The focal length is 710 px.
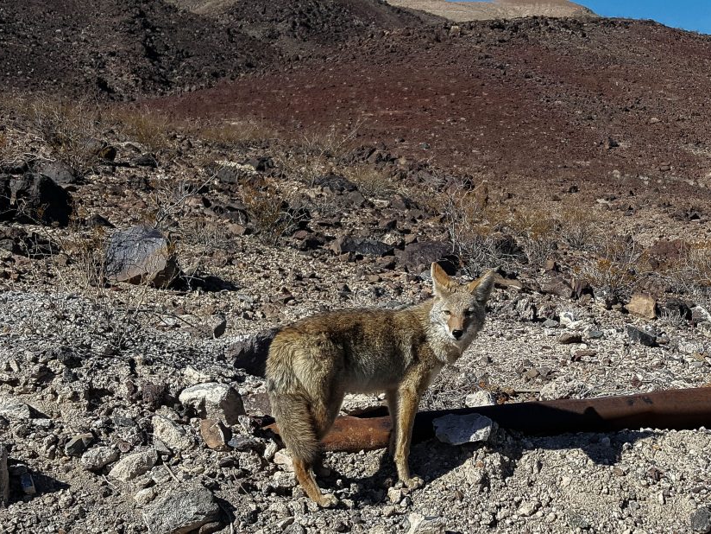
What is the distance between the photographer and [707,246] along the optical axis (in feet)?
38.5

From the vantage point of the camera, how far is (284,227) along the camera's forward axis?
9.87 meters

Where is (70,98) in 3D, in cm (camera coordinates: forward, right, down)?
(2529, -1029, -605)

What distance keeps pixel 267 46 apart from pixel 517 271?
3134cm

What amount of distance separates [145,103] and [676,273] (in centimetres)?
2129

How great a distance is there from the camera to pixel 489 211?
531 inches

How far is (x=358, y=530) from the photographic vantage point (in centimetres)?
376

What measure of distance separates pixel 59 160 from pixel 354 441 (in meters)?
8.93

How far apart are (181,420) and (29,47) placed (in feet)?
103

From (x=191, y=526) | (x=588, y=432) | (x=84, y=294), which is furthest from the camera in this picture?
(x=84, y=294)

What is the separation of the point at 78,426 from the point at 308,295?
4.13 meters

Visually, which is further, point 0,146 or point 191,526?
point 0,146

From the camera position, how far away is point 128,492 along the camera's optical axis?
3794 mm

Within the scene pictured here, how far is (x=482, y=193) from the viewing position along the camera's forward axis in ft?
50.4

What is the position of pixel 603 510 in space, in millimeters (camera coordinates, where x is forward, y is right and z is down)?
(3974, 1374, 1347)

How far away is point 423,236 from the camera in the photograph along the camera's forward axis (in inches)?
443

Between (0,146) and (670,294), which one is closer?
(670,294)

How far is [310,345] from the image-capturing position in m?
3.96

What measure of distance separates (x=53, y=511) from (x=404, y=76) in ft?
85.0

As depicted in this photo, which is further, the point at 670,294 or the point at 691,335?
the point at 670,294

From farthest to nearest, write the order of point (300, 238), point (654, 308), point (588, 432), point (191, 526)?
1. point (300, 238)
2. point (654, 308)
3. point (588, 432)
4. point (191, 526)

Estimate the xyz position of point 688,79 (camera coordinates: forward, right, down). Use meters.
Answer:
(28.52, 13.18, -7.41)

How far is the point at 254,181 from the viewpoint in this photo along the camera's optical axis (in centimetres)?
1290
